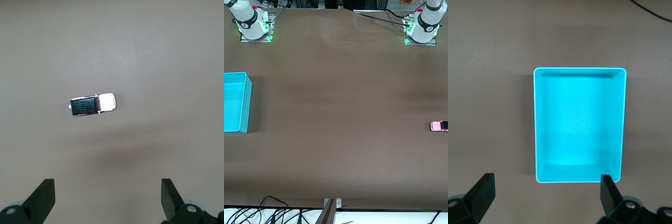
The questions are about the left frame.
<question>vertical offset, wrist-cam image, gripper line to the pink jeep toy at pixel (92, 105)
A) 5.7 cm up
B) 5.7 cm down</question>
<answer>A)</answer>
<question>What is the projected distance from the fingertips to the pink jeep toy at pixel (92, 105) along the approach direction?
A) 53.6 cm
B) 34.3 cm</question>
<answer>B)</answer>
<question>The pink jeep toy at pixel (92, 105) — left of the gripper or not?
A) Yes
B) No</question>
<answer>A)</answer>
